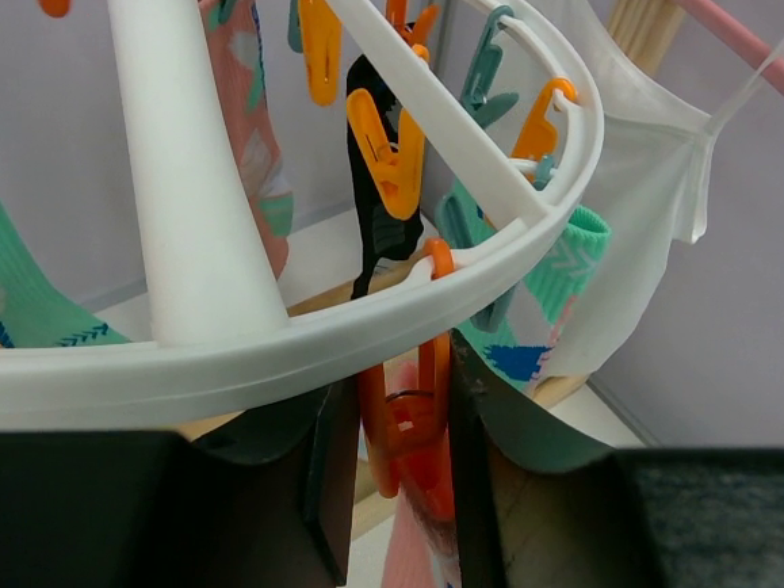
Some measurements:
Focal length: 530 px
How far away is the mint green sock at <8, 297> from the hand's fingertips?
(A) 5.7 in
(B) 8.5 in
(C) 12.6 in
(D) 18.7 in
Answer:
C
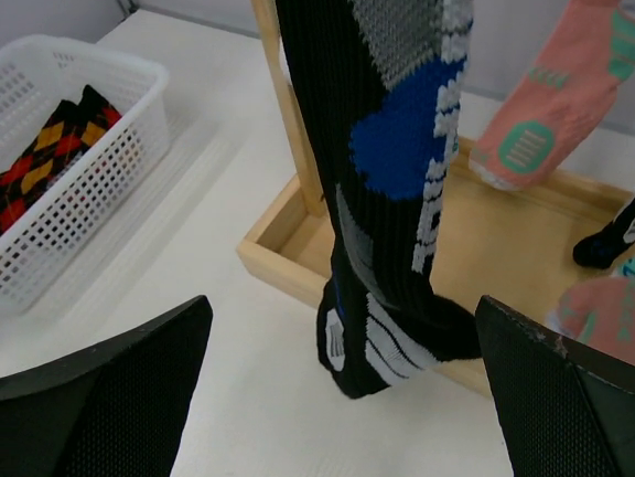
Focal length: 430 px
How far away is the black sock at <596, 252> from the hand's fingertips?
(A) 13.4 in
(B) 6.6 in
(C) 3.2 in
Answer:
A
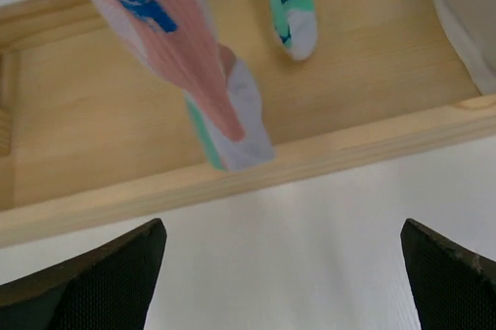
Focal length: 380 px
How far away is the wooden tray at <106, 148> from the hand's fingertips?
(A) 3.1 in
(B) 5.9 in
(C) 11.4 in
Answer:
C
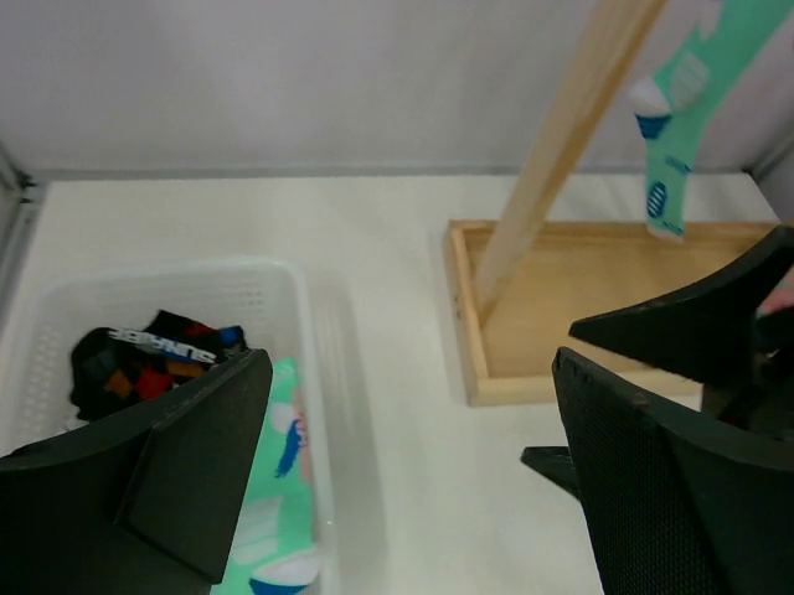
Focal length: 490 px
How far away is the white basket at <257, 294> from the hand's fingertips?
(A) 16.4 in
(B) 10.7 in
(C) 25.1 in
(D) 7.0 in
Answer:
A
